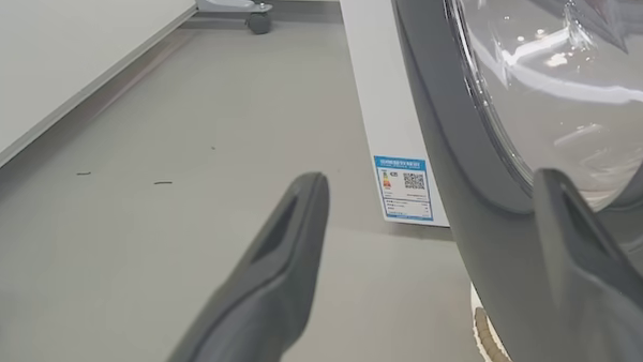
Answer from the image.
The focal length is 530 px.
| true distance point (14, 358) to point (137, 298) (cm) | 14.3 |
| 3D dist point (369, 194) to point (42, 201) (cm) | 54.1 |
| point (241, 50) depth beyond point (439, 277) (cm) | 62.2 |
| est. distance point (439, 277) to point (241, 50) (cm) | 82.4 |
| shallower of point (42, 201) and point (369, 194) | point (369, 194) |
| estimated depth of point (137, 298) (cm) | 72.7 |
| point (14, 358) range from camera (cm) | 69.6 |
